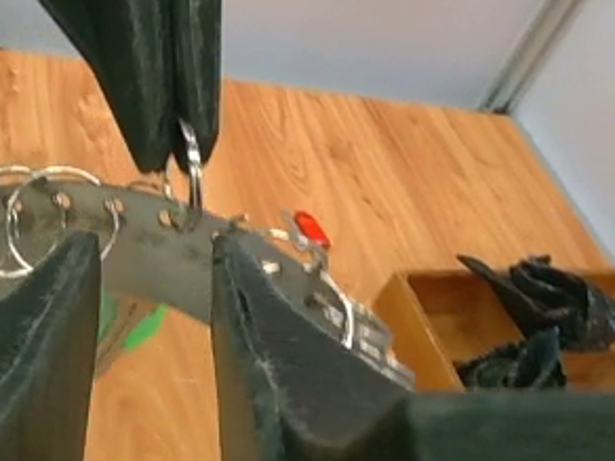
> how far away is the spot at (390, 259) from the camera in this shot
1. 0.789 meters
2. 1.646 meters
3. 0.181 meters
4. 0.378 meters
1.
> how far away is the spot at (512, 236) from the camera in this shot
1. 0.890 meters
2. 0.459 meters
1.
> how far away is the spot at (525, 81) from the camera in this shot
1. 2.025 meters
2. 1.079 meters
2.
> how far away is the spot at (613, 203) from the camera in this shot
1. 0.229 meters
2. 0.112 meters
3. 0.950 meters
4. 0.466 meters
3.
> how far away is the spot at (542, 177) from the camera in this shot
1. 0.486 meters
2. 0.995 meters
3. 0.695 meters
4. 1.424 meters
2.
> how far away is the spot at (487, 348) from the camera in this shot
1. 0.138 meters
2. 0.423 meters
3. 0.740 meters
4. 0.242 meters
3.
